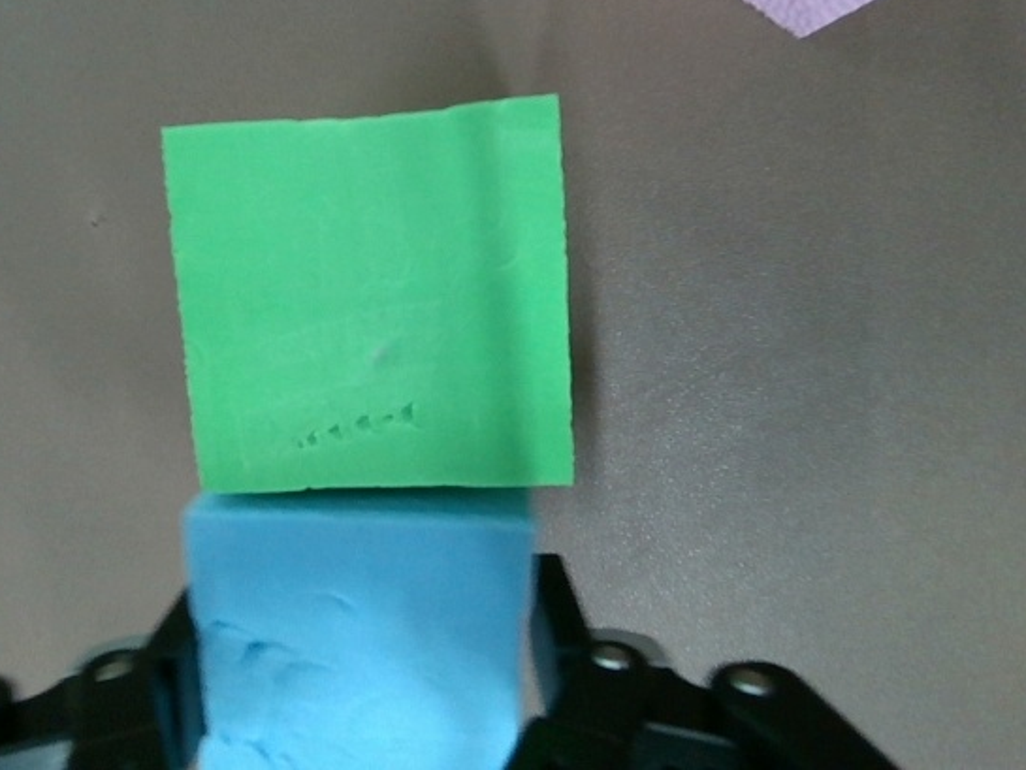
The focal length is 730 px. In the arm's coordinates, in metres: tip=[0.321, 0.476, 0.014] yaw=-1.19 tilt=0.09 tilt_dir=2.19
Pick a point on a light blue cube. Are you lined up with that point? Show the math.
Light blue cube: pixel (360, 627)
Spot straight below the gripper: (382, 586)
Offset right in the image ≈ 0.003 m
Offset up in the image ≈ 0.016 m (measured in the arm's xy plane; from this camera angle, the point appears below the landing spot)
Image right, in the arm's axes = (cos(yaw), sin(yaw)) = (cos(-1.19), sin(-1.19)) = (0.372, -0.928)
Image up, in the arm's axes = (-sin(yaw), cos(yaw)) = (0.928, 0.372)
Move = offset right × image right + offset up × image up = 0.003 × (0.372, -0.928) + 0.016 × (0.928, 0.372) = (0.016, 0.003) m
Goal = tip + move = (0.321, 0.476) + (0.016, 0.003) = (0.337, 0.479) m
Length of the move = √(0.016² + 0.003²) = 0.016 m
Lined up (within 0.02 m)? 0.016 < 0.02, so yes
